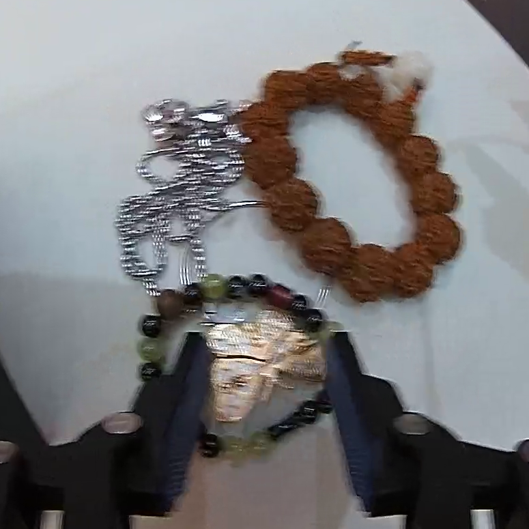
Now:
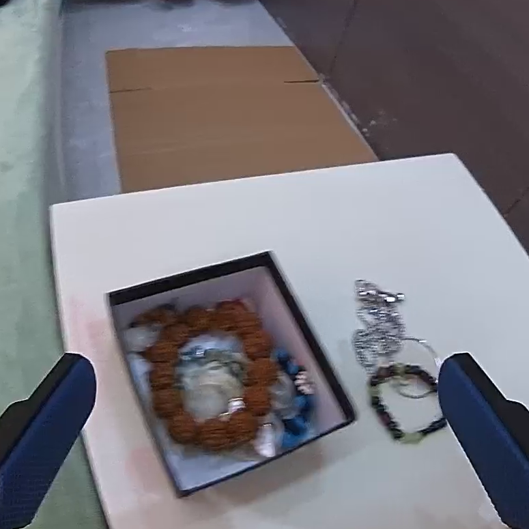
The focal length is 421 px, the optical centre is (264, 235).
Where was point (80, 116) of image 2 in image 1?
out of view
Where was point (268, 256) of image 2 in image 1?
out of view
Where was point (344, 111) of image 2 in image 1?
out of view
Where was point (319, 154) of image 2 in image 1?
out of view
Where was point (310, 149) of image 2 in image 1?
out of view
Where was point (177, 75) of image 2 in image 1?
out of view
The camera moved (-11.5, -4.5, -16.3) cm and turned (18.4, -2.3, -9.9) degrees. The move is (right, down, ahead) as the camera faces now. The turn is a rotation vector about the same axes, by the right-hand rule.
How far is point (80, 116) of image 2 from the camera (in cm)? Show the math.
Same point in image 1: out of view, so can't triangulate
Estimated depth ≈ 99.5 cm
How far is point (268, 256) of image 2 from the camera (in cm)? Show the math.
Same point in image 1: out of view, so can't triangulate
Estimated depth ≈ 25.5 cm
